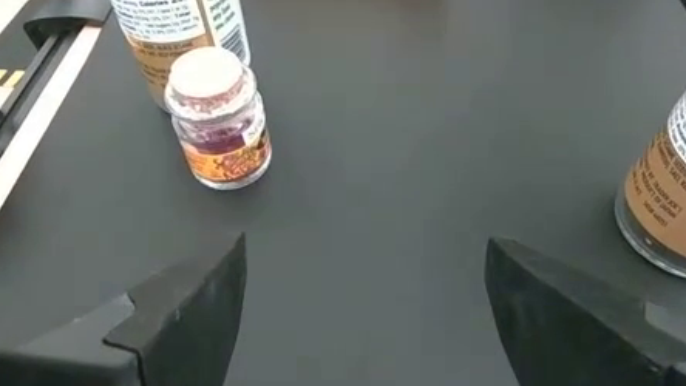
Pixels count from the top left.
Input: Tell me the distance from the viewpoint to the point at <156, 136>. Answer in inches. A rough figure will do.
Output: 10 in
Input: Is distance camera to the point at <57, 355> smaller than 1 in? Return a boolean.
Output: false
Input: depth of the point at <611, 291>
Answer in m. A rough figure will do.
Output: 0.08 m
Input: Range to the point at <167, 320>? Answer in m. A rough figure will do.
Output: 0.07 m
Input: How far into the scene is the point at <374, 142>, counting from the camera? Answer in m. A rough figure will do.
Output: 0.26 m
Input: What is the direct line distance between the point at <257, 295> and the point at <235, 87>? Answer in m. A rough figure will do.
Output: 0.09 m
